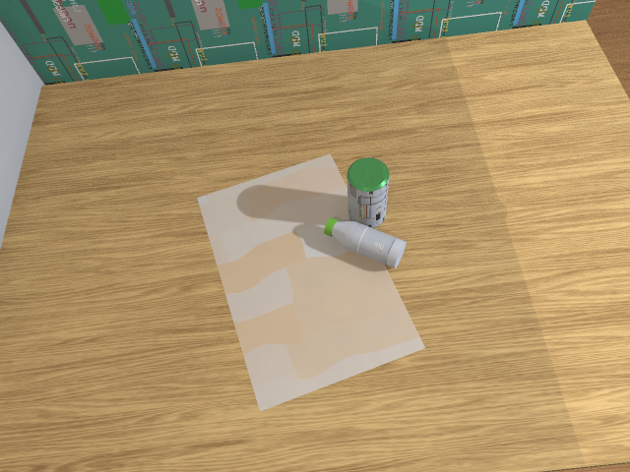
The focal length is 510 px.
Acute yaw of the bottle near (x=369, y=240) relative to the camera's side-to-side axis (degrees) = 28
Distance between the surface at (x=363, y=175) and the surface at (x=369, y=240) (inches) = 4
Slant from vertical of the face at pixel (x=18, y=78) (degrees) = 0
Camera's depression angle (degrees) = 60
